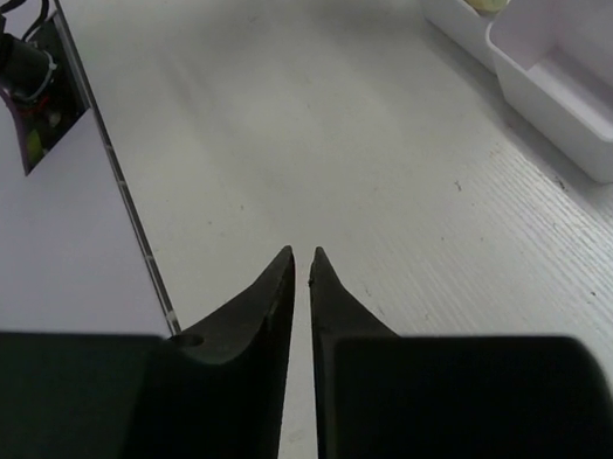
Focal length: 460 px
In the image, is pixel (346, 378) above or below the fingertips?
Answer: below
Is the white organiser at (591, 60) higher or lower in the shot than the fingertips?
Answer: higher
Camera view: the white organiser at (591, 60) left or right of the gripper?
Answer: right
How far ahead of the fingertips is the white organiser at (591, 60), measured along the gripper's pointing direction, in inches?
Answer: 6.2
